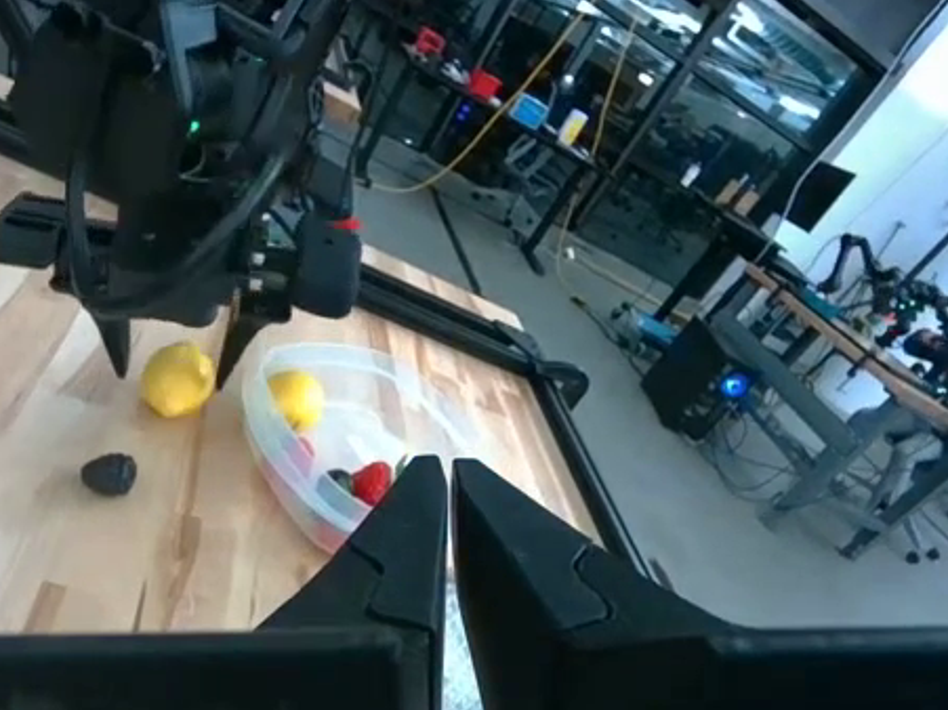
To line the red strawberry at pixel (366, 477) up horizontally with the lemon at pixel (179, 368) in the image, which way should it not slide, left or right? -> Right.
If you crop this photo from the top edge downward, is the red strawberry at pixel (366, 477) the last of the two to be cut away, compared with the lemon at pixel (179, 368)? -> Yes.
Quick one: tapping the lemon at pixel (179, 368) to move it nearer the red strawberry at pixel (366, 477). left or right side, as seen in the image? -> Left.
